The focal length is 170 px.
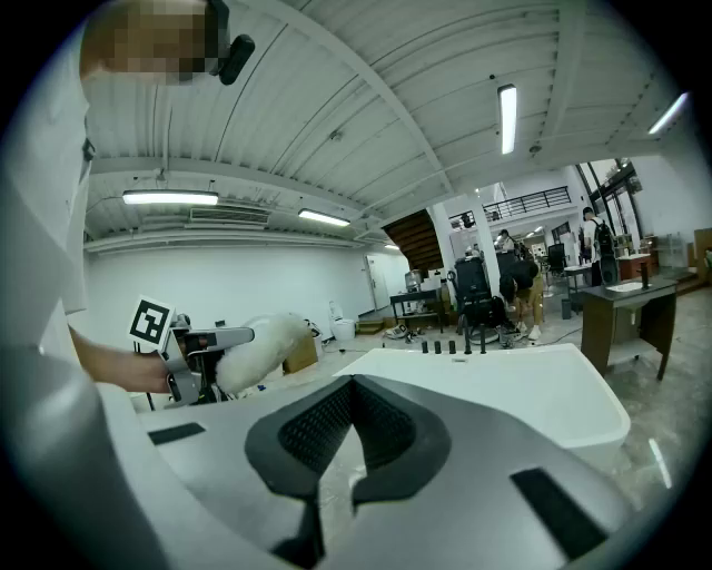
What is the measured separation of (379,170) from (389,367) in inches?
104.65

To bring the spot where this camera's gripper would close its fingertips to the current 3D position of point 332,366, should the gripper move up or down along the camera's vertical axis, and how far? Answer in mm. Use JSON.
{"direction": "down", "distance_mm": 1147}

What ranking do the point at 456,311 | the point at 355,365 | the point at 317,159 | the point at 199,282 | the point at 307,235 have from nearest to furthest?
1. the point at 355,365
2. the point at 317,159
3. the point at 199,282
4. the point at 456,311
5. the point at 307,235

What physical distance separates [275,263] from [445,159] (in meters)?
3.67

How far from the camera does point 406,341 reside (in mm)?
2904

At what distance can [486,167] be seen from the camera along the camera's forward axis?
7.190 feet

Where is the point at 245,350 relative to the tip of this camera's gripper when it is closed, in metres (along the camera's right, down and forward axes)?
(-0.155, 0.032, 0.108)

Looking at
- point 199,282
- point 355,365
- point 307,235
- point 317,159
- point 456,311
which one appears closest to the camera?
point 355,365

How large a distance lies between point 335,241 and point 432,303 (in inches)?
109.95

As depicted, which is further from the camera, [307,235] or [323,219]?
[307,235]

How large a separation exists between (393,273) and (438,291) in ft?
11.92

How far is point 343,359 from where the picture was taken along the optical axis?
282.9 cm

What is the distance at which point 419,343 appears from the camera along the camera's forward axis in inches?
106.29

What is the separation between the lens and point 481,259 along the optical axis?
3.00 m

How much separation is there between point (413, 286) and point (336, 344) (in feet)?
8.35

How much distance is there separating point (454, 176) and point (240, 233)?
13.062ft

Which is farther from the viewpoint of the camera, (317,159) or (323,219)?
(323,219)

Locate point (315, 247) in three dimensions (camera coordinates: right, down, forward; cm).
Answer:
(-105.0, -115.5, 422.0)

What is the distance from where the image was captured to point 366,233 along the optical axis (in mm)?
4175

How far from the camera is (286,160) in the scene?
1.67 metres

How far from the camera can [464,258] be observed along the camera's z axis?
10.444 feet

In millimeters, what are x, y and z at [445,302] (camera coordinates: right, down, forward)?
(1896, 210, 3322)

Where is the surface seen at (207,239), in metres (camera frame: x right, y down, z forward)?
(-2.592, -0.917, 2.313)

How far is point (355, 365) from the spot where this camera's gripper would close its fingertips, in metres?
1.22

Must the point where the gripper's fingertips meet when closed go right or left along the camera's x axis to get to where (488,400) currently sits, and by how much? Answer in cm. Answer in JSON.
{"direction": "right", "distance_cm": 81.5}

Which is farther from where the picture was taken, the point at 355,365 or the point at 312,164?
the point at 312,164

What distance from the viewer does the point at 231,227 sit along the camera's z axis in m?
2.30
